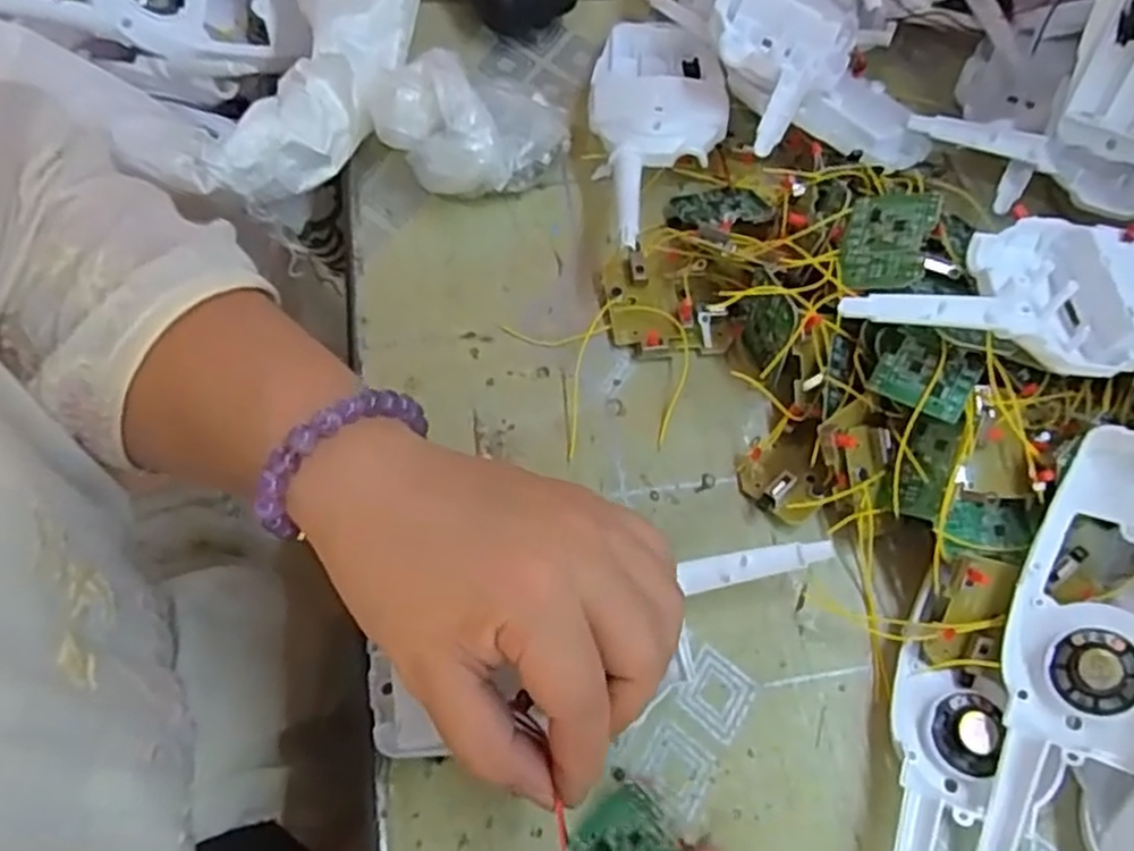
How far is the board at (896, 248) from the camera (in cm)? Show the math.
Endpoints: (841, 237), (930, 236)
Actual size ≈ 3.5 cm
Size in pixels = sqrt((930 - 841)^2 + (237 - 236)^2) = 89 px
Focal length ≈ 810 px
Depth = focal length * actual size / size in pixels = 810 * 3.5 / 89 = 31.9 cm
